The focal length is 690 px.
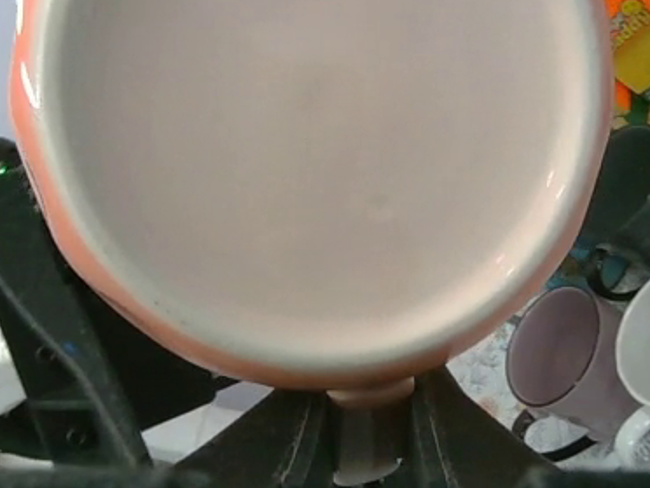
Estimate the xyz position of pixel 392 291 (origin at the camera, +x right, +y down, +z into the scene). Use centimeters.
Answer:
(0.9, 0.6, 9.1)

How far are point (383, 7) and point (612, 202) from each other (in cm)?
46.5

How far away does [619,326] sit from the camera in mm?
426

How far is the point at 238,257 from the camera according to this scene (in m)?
0.088

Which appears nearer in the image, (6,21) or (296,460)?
(296,460)

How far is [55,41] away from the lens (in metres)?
0.080

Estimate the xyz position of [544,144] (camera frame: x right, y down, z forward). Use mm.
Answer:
(29, -13, 89)

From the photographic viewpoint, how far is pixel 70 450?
0.239 metres

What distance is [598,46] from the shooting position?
0.289ft

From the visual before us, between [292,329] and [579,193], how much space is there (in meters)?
0.043

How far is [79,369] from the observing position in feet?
0.658

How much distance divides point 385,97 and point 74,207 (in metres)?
0.040

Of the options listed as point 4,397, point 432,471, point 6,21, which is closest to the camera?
point 432,471

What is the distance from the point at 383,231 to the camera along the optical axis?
0.089 m

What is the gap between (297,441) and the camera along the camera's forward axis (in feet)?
0.286

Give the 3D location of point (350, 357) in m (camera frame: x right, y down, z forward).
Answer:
(0.003, 0.015, 0.091)

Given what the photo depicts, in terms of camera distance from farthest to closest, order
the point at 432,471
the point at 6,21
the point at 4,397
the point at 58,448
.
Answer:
the point at 6,21, the point at 4,397, the point at 58,448, the point at 432,471

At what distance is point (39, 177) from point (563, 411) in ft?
1.371

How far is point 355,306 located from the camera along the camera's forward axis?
0.299 ft

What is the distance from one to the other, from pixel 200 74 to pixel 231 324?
3.1 cm

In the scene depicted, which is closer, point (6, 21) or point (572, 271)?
point (572, 271)

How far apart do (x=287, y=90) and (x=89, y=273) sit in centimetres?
3.3
